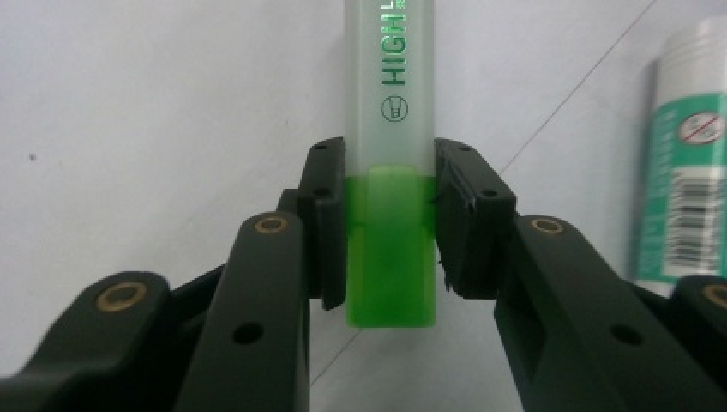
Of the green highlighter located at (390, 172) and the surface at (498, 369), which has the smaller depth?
the green highlighter located at (390, 172)
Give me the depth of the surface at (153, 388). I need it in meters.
roughly 0.06 meters
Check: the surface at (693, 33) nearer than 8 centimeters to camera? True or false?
false
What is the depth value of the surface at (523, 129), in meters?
roughly 0.13 meters
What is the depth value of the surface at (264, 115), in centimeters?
roughly 13 centimeters
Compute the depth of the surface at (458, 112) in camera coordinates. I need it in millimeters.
roughly 131 millimeters
